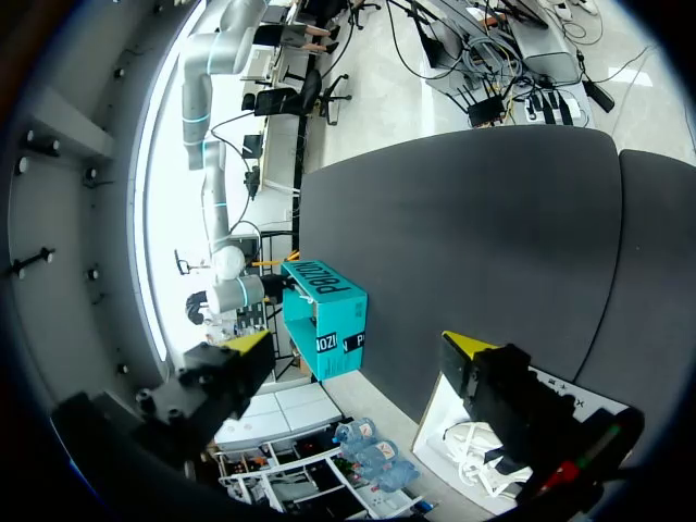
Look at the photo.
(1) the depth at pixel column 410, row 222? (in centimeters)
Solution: Approx. 49.4 centimeters.
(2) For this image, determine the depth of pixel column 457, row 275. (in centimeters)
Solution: Approx. 39.4 centimeters.
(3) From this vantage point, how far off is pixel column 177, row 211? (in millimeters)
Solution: Approx. 2479 millimeters.
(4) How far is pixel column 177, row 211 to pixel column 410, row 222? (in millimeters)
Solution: Approx. 3308 millimeters.
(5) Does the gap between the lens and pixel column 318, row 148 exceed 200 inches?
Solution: No.
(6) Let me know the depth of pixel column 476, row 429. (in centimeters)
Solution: Approx. 29.3 centimeters.
